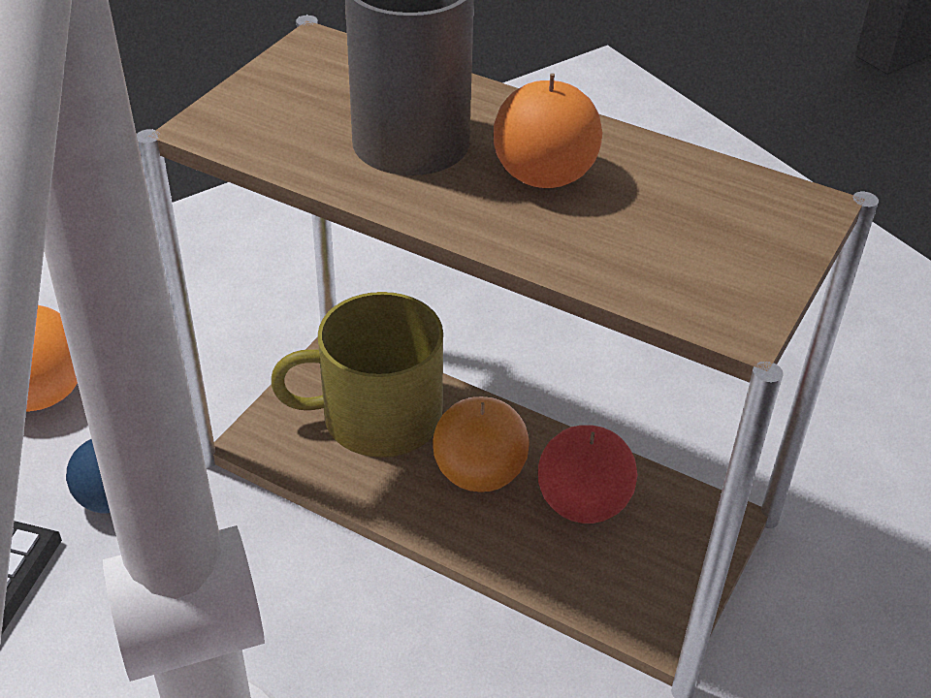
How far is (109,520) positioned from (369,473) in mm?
189

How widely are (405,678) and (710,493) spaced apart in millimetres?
262

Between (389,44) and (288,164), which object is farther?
(288,164)

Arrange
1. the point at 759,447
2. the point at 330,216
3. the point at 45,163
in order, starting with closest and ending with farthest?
the point at 45,163 < the point at 759,447 < the point at 330,216

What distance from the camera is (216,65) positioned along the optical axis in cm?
312.6

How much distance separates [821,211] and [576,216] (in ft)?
0.452

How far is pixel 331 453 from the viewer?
3.015 feet

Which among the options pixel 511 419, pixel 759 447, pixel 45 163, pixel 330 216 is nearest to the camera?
pixel 45 163

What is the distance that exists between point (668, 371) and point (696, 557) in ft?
0.643

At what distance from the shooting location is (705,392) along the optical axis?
0.990 metres

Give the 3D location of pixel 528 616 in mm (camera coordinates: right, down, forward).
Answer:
(42, 180, 831)

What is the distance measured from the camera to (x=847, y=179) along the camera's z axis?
9.270 feet

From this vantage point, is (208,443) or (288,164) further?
(208,443)

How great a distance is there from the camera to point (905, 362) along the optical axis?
1020mm

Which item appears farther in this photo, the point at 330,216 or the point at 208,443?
the point at 208,443

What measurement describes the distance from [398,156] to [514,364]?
344mm

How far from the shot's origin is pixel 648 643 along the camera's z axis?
0.806m

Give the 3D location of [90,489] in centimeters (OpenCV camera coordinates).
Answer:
(-25.9, 9.7, 85.2)

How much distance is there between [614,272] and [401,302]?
0.307 metres

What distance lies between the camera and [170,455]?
1.887 ft

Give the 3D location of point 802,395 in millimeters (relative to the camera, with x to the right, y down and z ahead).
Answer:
(218, 30, 799)

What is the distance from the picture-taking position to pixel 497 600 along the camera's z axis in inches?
33.01

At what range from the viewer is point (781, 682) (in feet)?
2.622
